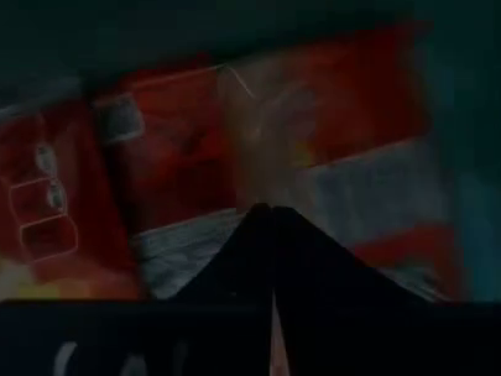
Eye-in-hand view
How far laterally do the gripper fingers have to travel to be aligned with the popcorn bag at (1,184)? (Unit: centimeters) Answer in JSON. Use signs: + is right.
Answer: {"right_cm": -8.9}
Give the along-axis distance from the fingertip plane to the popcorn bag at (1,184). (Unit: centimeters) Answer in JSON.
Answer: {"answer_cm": 2.4}
